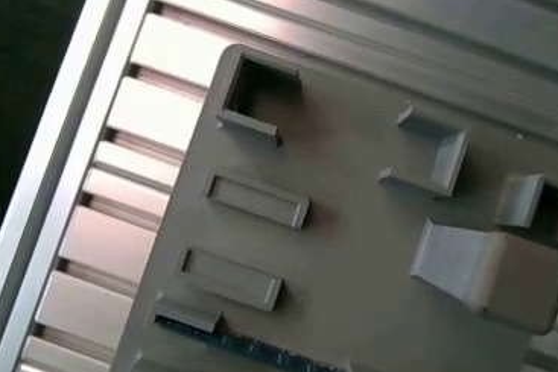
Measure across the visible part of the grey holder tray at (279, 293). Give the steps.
True size ~ 21.5 cm
Edge pixels: (168, 208), (527, 336)
Apparent size = sqrt((527 - 168)**2 + (336 - 208)**2) = 381 px
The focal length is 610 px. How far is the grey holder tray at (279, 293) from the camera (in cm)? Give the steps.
Distance from the camera = focal length * true size / apparent size = 610 * 21.5 / 381 = 34.4 cm
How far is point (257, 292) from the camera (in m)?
0.328
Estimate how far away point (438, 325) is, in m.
0.339
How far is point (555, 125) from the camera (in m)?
0.350
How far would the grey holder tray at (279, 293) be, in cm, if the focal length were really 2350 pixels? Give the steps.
Distance from the camera = focal length * true size / apparent size = 2350 * 21.5 / 381 = 132.6 cm
